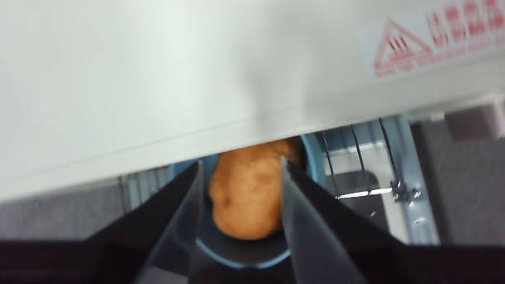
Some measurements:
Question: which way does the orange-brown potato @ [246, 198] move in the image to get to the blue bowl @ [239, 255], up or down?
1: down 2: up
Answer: 1

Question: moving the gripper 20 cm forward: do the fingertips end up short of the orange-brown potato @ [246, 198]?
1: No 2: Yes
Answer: 1

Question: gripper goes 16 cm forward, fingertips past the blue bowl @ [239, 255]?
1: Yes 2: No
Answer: 1

